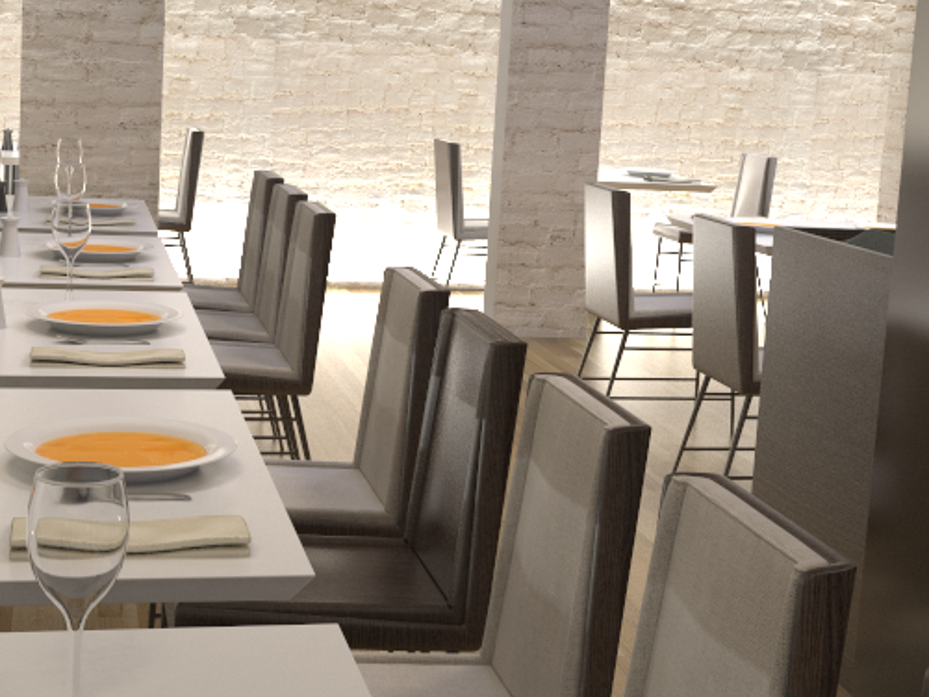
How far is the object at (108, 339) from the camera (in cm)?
321.0
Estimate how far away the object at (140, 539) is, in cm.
196.7
